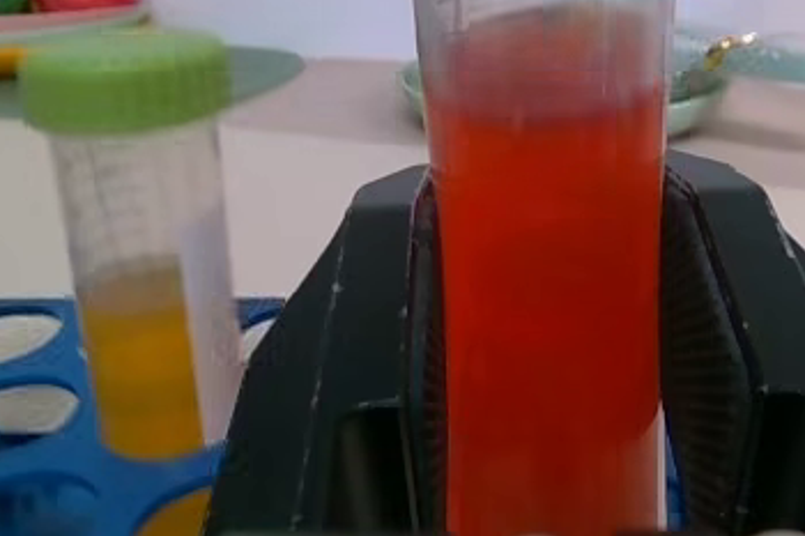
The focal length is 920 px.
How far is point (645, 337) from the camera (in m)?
0.090
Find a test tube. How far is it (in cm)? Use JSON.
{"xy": [129, 102], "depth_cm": 14.0}
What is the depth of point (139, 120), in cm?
14.1
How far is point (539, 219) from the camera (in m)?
0.083
